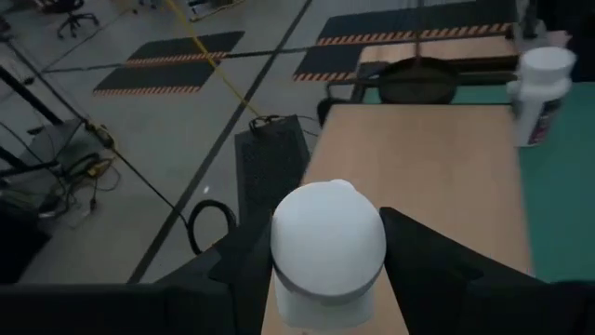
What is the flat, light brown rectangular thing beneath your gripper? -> A light brown board
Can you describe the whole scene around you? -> I'm in a dimly lit indoor workspace, with a white, round-topped object between my dark gripper fingers. Below it is a light brown board, with a green surface, a dark round pan-like object and a white container nearby. The grey floor beyond has dark mats with striped edges, cables and an office chair.
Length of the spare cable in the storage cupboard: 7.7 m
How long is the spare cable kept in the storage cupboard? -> The spare cable is 7.7 m long.
Compute the depth of the cap at (327, 244) in camera coordinates. -> 0.09 m
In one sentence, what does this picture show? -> It shows my gripper with a white, round-topped object between its fingers, above a work surface in a dim room with cables and mats on the floor.
Is the surface at (138, 232) less than 3.2 m away from where the picture was taken? -> Yes
camera to the surface at (218, 164) distance pls -> 1.93 m
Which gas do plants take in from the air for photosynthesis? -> Plants take in carbon dioxide for photosynthesis.
